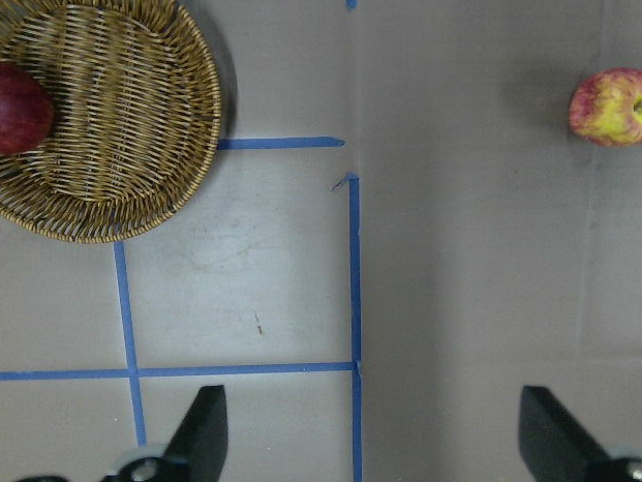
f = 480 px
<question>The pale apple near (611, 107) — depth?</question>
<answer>Roughly 40.5 cm</answer>
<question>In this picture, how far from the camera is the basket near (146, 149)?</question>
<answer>Roughly 45.6 cm</answer>
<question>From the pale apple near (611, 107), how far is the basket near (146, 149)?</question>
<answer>Roughly 41.6 cm</answer>
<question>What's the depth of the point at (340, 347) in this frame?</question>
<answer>Roughly 50.3 cm</answer>
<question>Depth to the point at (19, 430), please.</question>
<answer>Roughly 51.4 cm</answer>
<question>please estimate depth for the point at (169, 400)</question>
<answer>Roughly 51.1 cm</answer>
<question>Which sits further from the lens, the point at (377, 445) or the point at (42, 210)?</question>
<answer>The point at (377, 445)</answer>
